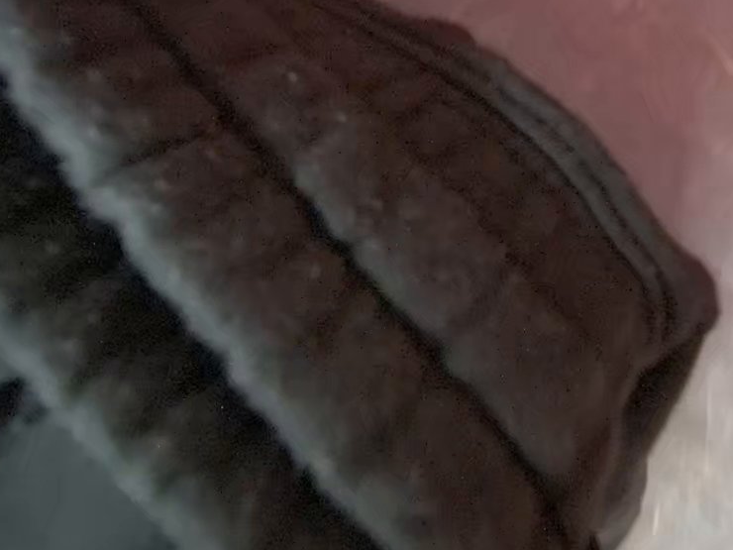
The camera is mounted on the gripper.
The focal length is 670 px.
**camera to the surface at column 615, row 88 distance pls
I need it in inches.**
approx. 9.2 inches

**Can you tell how far the surface at column 573, row 23 is from the camera? I need it in inches.**
approx. 9.2 inches

**Give me the range from the camera to the surface at column 562, row 15. I need it in inches.**
approx. 9.2 inches

**What distance is the surface at column 621, row 24 from the camera at? I need it in inches.**
approx. 9.1 inches

